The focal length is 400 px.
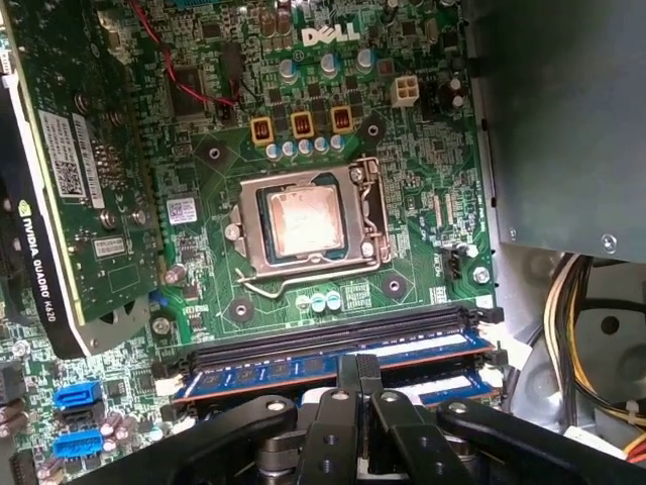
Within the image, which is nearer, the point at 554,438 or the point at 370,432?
the point at 554,438

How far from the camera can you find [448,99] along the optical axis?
0.606 feet

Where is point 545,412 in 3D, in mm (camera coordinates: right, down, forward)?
(121, 90, 215)

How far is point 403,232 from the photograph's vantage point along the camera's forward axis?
0.631 ft

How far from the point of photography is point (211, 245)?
189 millimetres

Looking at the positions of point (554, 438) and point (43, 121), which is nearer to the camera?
point (554, 438)

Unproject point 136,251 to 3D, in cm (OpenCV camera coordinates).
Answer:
(-7.5, 0.2, 15.8)

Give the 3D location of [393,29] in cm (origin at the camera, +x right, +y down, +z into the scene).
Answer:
(3.2, -10.1, 18.5)

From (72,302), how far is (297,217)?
0.317 feet

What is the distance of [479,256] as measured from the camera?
7.68 inches

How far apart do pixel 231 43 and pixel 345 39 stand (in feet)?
0.17

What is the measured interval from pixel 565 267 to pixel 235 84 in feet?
0.58

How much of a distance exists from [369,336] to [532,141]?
4.35 inches

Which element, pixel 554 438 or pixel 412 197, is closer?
pixel 554 438

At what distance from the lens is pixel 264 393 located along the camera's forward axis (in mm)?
171

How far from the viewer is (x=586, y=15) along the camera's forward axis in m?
0.12

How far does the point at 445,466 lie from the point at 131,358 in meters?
0.16

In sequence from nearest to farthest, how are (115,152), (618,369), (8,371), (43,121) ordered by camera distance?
(43,121)
(115,152)
(8,371)
(618,369)

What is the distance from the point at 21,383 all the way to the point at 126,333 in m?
0.09

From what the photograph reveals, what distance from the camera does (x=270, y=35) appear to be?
0.598 feet

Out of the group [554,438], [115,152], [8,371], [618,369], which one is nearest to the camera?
[554,438]

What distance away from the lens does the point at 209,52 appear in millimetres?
182

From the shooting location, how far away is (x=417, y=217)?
19.2cm
